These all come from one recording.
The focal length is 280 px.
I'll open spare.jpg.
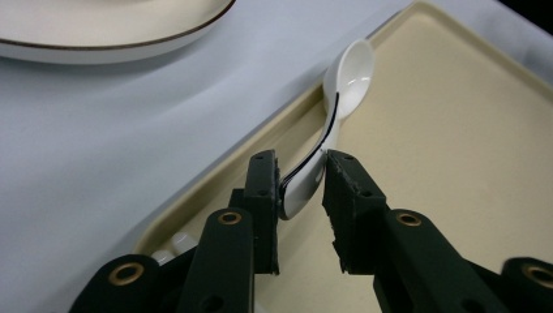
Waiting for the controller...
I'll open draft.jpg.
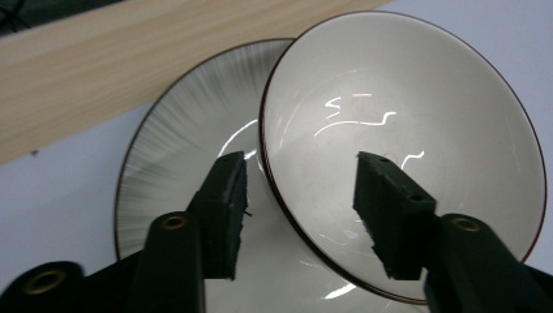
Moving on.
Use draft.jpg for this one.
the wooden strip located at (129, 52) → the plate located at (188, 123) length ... 0.095 m
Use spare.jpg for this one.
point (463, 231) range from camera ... 0.168 m
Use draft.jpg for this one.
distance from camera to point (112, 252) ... 0.143 m
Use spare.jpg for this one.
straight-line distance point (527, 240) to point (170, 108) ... 0.236 m
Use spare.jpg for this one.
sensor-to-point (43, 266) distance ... 0.100 m
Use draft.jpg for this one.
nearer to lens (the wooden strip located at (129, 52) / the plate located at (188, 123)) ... the plate
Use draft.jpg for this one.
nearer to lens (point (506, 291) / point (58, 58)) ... point (506, 291)
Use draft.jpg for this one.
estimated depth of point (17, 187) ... 0.145 m
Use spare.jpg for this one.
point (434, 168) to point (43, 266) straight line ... 0.211 m
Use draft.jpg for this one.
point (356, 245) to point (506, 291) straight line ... 0.111 m
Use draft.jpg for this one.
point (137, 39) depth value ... 0.205 m
